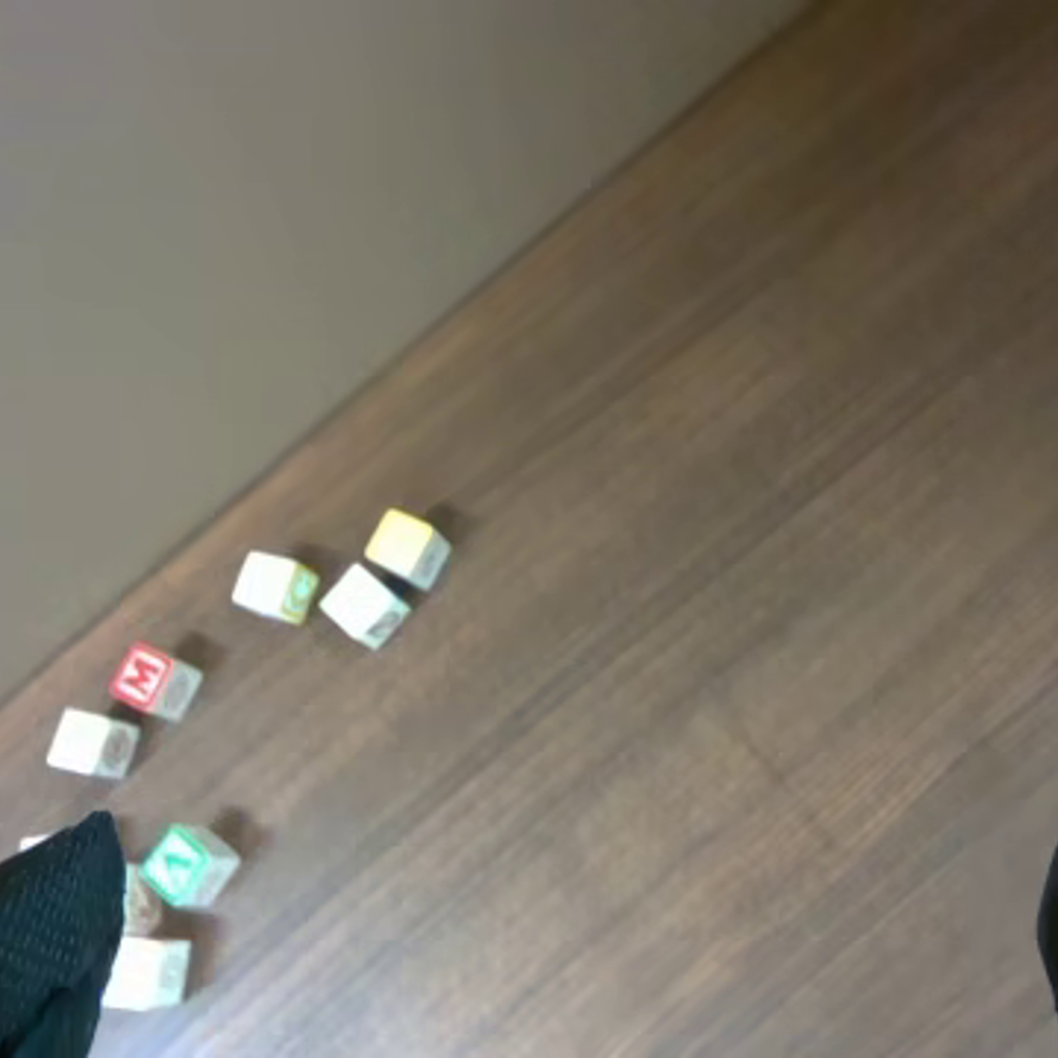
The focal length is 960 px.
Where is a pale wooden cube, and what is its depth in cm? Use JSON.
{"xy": [98, 739], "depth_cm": 51.9}
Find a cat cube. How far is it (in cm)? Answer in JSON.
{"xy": [189, 865], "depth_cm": 47.9}
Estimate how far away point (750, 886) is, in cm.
44.5
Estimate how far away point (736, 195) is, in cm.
59.7
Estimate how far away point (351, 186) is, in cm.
49.7
